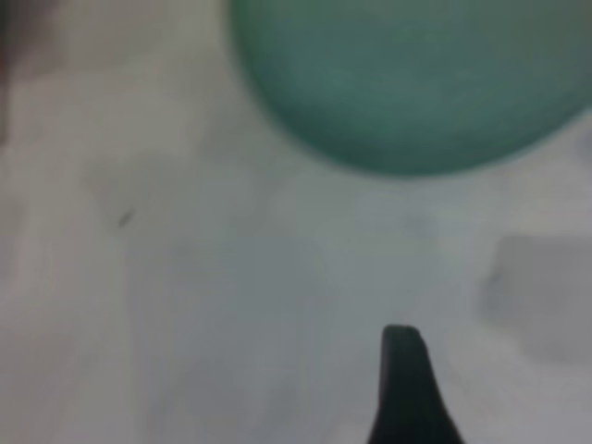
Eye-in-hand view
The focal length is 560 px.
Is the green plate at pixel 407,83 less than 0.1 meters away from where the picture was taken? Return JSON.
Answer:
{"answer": false}
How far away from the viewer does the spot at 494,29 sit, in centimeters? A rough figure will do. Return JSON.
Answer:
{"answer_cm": 25}
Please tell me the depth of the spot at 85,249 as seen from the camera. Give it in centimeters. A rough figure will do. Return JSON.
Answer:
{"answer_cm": 36}
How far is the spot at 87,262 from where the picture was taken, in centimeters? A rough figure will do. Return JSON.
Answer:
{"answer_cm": 36}
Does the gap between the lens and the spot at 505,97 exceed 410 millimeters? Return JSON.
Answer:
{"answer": false}
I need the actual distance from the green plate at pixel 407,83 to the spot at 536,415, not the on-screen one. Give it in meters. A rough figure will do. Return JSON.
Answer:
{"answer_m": 0.16}
